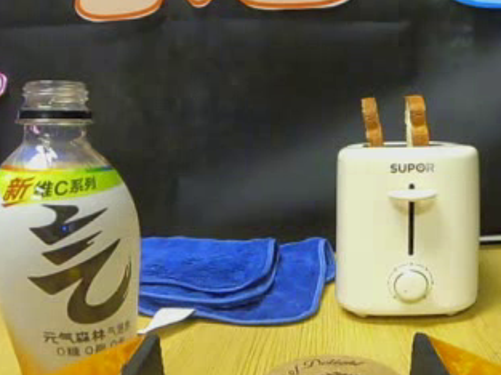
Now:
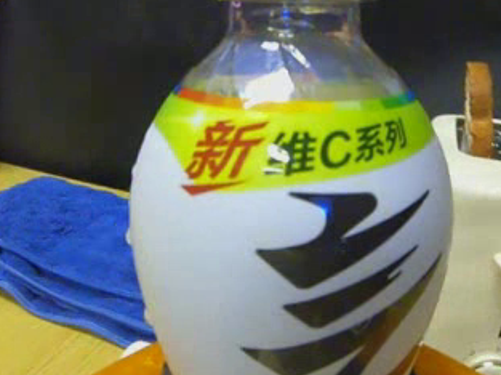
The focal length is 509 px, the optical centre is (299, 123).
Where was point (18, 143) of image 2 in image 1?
hidden
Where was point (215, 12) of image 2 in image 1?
[180, 93]
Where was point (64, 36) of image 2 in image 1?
hidden
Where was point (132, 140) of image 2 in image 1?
hidden
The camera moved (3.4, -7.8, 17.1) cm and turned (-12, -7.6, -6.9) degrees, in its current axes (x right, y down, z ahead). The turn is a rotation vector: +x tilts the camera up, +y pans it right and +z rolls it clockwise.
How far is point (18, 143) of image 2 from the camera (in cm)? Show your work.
In image 1: hidden, so can't triangulate
Estimated depth ~ 68.3 cm
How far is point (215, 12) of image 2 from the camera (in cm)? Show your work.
In image 1: (180, 93)
Lens distortion: too large to triangulate
Estimated depth ~ 57.1 cm
